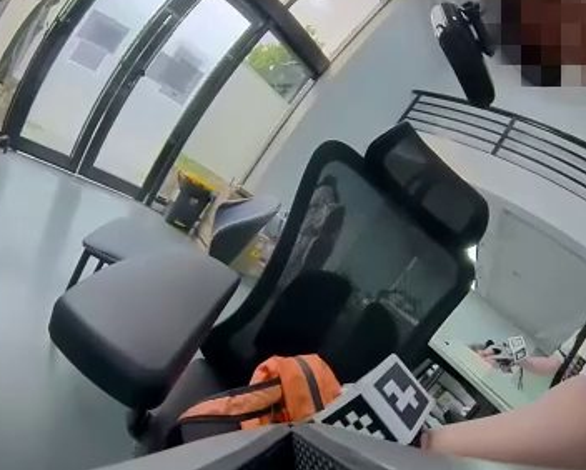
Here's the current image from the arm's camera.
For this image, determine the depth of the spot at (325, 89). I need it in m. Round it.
3.1
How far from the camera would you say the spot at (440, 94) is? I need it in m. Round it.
3.6
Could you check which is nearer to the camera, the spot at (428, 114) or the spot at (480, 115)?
spot at (480, 115)
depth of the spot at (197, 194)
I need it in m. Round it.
2.8
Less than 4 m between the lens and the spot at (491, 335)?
No.
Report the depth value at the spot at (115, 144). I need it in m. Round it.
2.4
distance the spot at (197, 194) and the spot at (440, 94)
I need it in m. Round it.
3.9
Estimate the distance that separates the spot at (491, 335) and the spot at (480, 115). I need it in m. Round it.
4.9
